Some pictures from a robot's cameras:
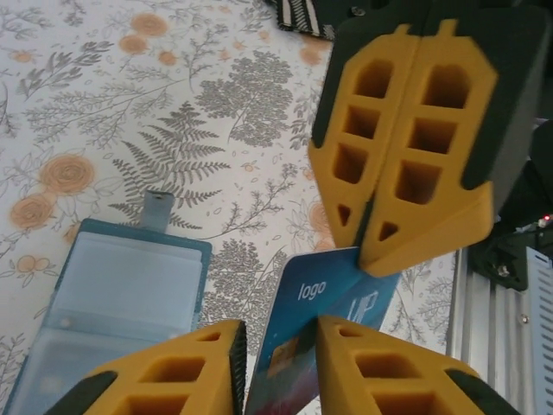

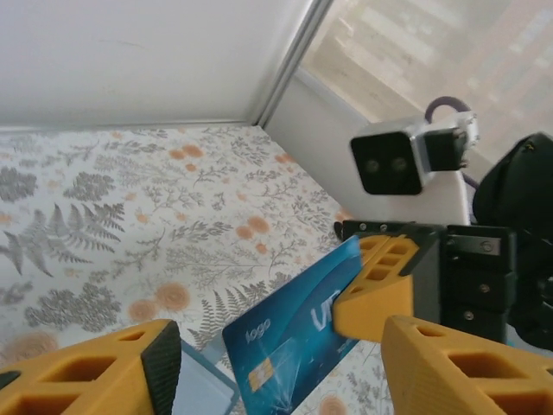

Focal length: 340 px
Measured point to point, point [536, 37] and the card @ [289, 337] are seventy-one centimetres apart.
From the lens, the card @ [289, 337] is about fourteen centimetres away.
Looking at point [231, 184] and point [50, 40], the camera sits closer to point [50, 40].
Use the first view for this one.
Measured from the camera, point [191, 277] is twenty-seven centimetres away.
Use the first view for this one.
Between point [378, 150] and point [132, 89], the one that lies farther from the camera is point [132, 89].
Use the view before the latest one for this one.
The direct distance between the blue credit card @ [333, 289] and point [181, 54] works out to thirty-eight centimetres.
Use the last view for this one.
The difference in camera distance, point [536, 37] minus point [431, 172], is thirty-eight centimetres.
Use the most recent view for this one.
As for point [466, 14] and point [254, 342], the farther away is point [466, 14].
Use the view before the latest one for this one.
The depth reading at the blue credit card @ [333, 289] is nine centimetres.
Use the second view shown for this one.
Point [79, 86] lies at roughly fifty-seven centimetres from the camera.
